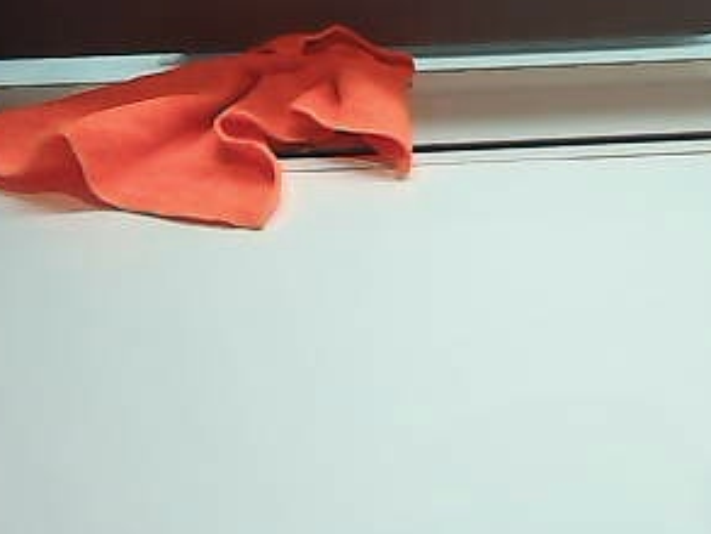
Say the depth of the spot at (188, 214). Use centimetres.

54.8 centimetres

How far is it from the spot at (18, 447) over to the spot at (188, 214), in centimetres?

17.3 centimetres

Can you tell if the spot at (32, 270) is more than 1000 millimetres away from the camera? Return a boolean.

False

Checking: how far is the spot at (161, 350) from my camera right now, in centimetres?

44.8 centimetres

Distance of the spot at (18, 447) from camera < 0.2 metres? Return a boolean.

False

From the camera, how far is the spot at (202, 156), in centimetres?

59.1 centimetres

